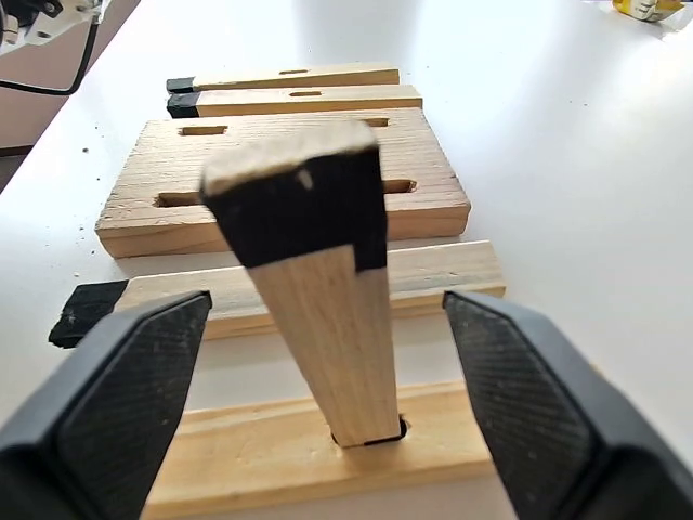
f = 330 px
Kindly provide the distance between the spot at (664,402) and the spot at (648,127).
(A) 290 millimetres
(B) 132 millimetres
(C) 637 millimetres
(A) 290 millimetres
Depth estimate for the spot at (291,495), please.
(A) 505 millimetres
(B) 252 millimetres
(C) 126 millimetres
(C) 126 millimetres
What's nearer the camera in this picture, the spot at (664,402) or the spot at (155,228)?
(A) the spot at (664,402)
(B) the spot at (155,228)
(A) the spot at (664,402)
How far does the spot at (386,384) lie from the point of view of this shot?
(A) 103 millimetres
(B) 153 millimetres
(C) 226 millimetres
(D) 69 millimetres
(A) 103 millimetres
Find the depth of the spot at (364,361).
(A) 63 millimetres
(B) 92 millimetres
(B) 92 millimetres
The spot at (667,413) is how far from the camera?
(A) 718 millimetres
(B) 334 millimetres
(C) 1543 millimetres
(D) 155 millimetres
(D) 155 millimetres
